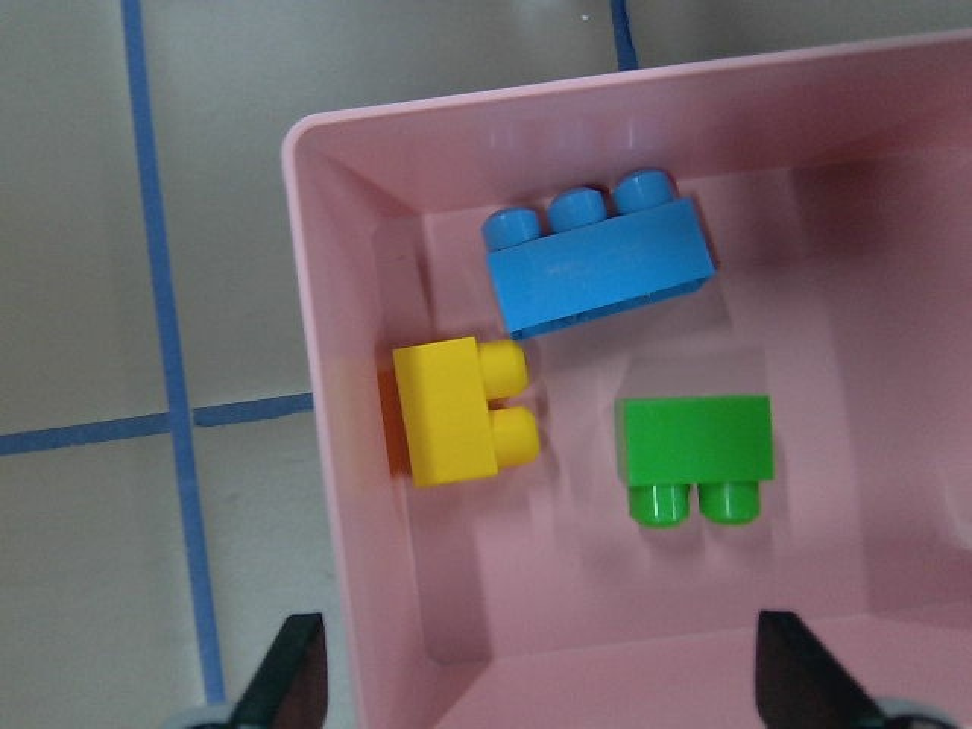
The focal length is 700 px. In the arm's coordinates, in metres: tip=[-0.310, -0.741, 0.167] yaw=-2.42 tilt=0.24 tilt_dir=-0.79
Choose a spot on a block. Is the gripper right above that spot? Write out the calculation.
Block: pixel (460, 441)
Going straight down, the gripper lands at: (525, 533)
Gap right in the image: about -0.028 m
Gap up in the image: about 0.045 m
Image right, in the arm's axes = (cos(yaw), sin(yaw)) = (cos(-2.42), sin(-2.42)) = (-0.751, -0.661)
Image up, in the arm's axes = (-sin(yaw), cos(yaw)) = (0.661, -0.751)
Move = gap right * image right + gap up * image up = -0.028 * (-0.751, -0.661) + 0.045 * (0.661, -0.751) = (0.051, -0.015) m
New position = tip + move = (-0.310, -0.741) + (0.051, -0.015) = (-0.259, -0.756) m
Length of the move = sqrt(0.051^2 + (-0.015)^2) = 0.053 m
Lined up (within 0.02 m)? 0.053 >= 0.02, so no
